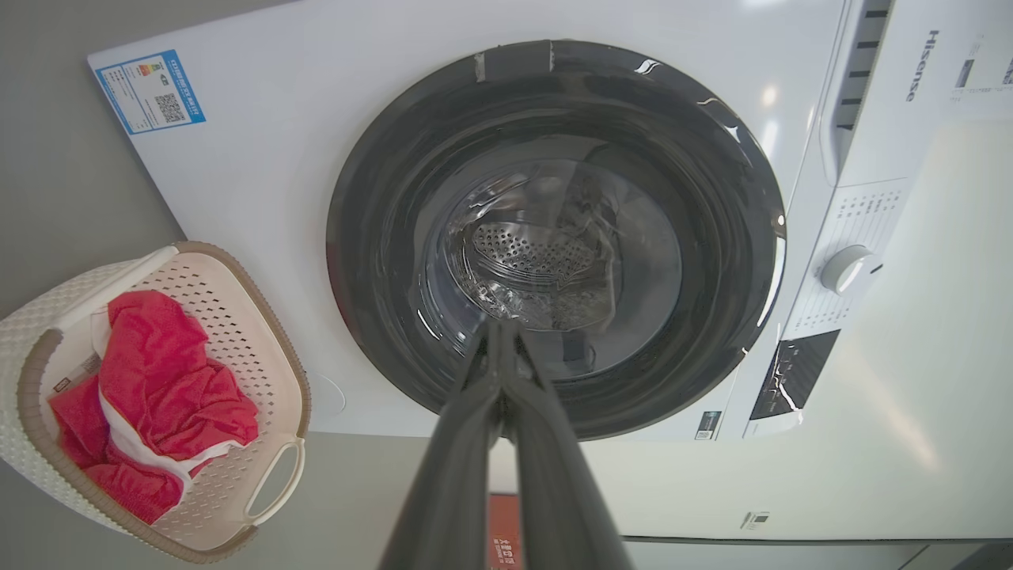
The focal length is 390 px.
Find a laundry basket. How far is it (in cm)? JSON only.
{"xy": [206, 529], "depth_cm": 42.4}
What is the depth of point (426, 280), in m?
0.51
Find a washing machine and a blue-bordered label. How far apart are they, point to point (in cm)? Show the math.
Washing machine: pixel (560, 163), depth ≈ 43.0 cm
Blue-bordered label: pixel (146, 84), depth ≈ 40.9 cm
Gap in the image plane ≈ 46.7 cm
Depth gap = 43.0 − 40.9 = 2.1 cm
Straight-line distance = √(gap in the image plane² + depth gap²) = √(46.7² + 2.1²) = 46.7 cm
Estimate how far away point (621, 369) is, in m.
0.53
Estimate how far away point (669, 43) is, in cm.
34.6
